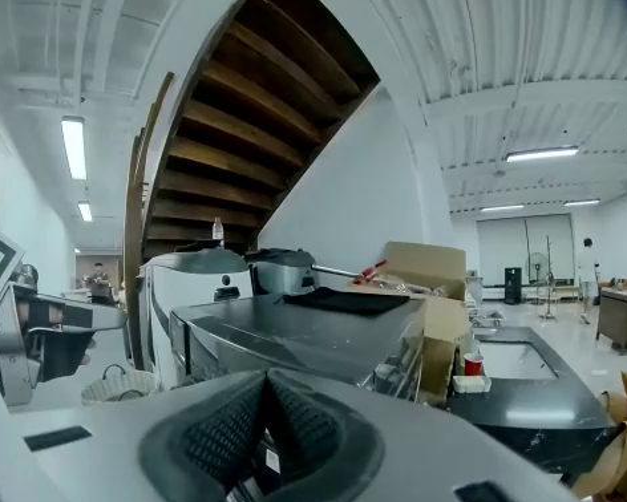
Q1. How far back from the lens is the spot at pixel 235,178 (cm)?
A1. I'd estimate 161.6 cm.

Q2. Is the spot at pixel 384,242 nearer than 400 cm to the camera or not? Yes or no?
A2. Yes

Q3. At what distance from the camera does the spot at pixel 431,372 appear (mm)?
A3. The spot at pixel 431,372 sits about 795 mm away.

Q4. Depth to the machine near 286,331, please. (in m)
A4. The camera is 0.333 m from the machine near 286,331.

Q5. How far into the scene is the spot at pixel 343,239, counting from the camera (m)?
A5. 1.756 m, roughly.

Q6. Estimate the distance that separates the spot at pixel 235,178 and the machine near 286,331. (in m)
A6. They're about 1.622 m apart.

